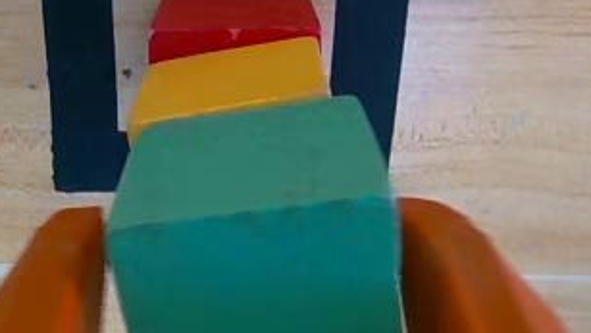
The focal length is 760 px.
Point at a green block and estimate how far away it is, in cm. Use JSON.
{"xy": [253, 239], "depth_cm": 10.7}
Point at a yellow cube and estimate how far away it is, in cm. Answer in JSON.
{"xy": [274, 72], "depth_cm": 15.6}
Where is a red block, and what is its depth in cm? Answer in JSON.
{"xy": [197, 24], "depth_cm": 17.8}
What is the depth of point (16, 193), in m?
0.237
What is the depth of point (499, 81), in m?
0.216
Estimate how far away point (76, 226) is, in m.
0.134
